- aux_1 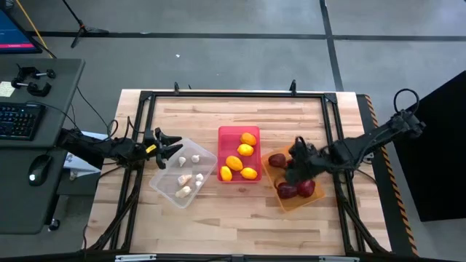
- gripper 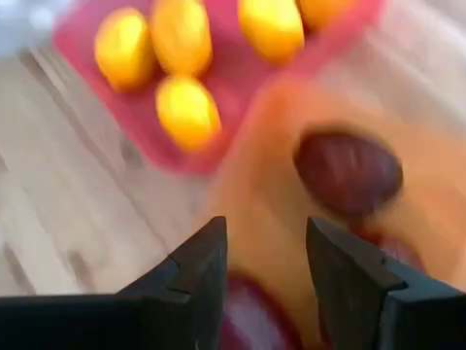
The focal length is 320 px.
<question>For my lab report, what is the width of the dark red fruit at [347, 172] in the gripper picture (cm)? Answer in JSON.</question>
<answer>{"answer_cm": 6.8}</answer>
